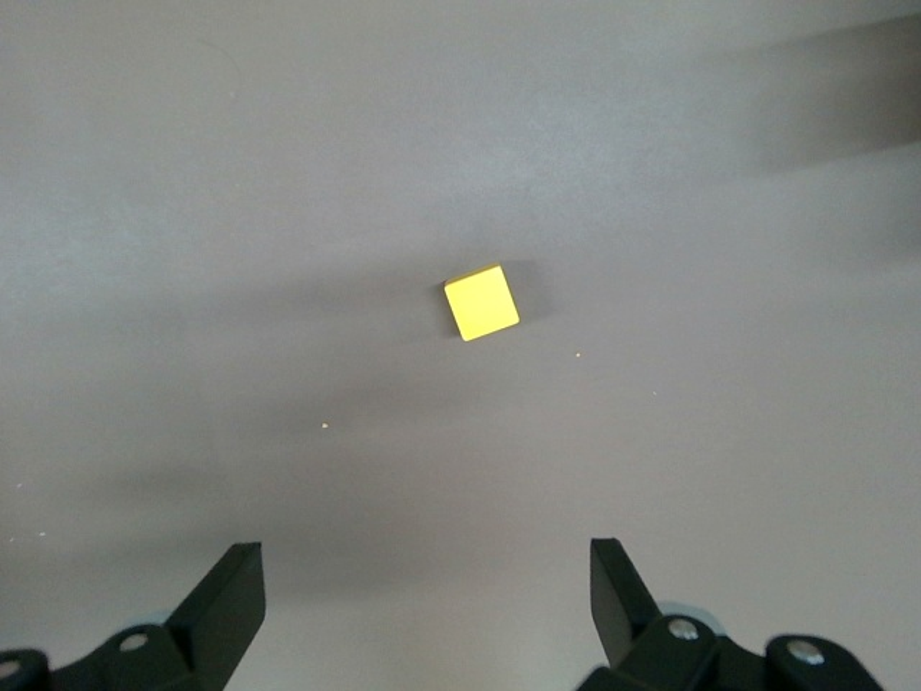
The yellow block: how wide?
48 millimeters.
